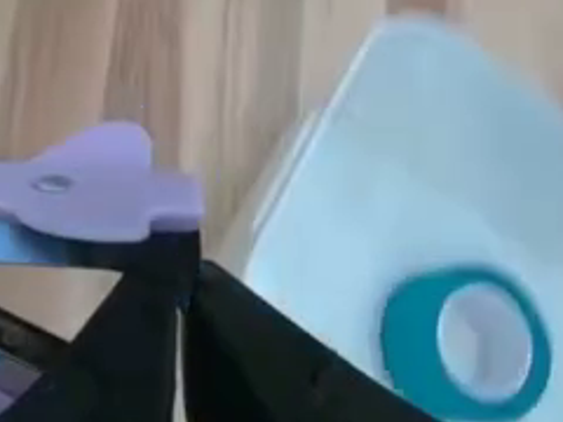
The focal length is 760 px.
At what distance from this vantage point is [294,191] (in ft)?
1.085

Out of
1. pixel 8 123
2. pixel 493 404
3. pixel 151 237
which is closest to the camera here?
pixel 151 237

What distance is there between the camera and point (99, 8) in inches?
12.79

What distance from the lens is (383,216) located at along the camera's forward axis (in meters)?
0.348

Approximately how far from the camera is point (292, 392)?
0.070 m

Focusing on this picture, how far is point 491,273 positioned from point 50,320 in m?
0.177

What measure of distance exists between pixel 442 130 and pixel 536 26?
128mm

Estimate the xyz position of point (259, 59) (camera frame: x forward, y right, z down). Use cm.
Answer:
(35.2, -1.1, -6.9)

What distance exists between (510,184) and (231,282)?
0.267 metres

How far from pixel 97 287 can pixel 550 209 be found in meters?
0.192

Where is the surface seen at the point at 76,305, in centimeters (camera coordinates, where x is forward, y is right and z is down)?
(29.1, -8.0, 3.7)

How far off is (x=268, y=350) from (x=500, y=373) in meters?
0.267

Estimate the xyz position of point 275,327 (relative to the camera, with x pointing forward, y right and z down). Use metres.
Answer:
(0.085, -0.001, 0.012)

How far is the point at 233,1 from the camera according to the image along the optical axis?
13.91 inches

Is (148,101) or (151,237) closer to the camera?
(151,237)

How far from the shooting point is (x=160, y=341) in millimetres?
78

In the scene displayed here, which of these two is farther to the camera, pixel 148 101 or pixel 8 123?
pixel 148 101

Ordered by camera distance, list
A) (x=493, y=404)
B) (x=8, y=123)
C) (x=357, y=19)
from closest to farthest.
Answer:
(x=8, y=123) → (x=493, y=404) → (x=357, y=19)

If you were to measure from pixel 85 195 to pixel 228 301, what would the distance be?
0.026 m

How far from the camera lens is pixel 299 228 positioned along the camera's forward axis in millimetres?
329

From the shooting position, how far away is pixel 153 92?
326 mm

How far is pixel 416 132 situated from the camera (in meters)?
0.336
